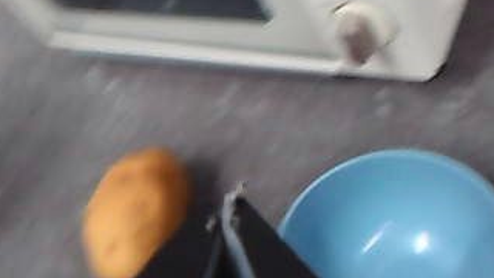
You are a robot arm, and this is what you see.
Input: From which side should air be blown at the tan-orange potato to move it toward the photo's middle, right or left?
Output: left
Input: Which side of the blue bowl @ (405, 232) would you tap to send it away from the middle of the picture, right or left?
Output: left
